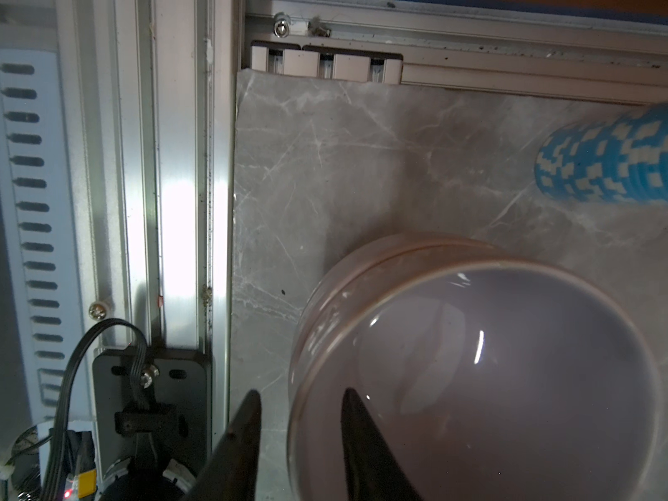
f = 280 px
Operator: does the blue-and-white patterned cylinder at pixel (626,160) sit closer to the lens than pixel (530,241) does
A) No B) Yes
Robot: B
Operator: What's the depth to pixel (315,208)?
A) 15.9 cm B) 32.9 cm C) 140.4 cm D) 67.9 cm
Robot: A
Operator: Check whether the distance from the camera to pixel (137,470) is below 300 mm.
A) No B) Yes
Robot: B
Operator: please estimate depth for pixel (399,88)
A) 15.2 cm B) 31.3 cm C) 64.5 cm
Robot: A
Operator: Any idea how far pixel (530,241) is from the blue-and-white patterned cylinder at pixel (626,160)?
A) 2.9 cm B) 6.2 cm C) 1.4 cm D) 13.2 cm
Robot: B
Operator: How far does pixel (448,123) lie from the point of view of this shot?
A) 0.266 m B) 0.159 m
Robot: B
